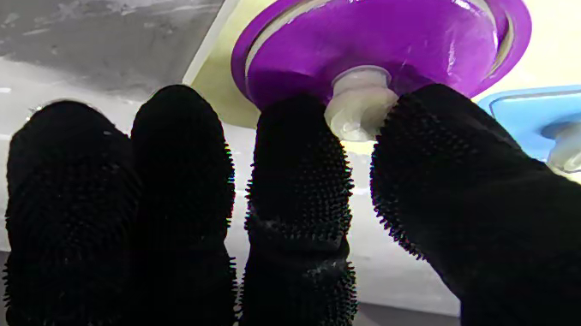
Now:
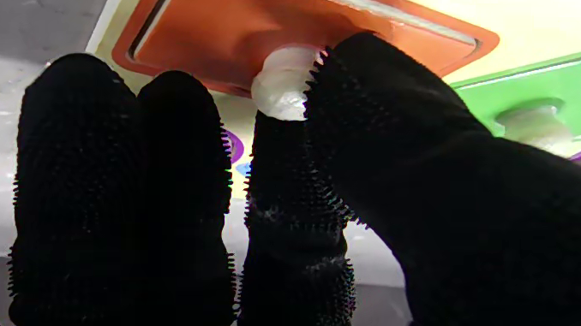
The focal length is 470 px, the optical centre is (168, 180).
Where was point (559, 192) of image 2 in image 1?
on the gripper
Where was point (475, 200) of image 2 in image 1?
on the gripper
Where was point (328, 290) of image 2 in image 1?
on the gripper
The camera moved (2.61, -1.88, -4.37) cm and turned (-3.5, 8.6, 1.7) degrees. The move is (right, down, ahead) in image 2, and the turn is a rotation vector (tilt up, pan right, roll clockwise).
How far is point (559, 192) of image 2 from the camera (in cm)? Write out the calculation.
In image 1: it moves with the camera, so can't triangulate
Depth by eye ≈ 5.0 cm
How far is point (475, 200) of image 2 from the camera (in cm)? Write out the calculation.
In image 1: it moves with the camera, so can't triangulate
Depth by eye ≈ 5.4 cm
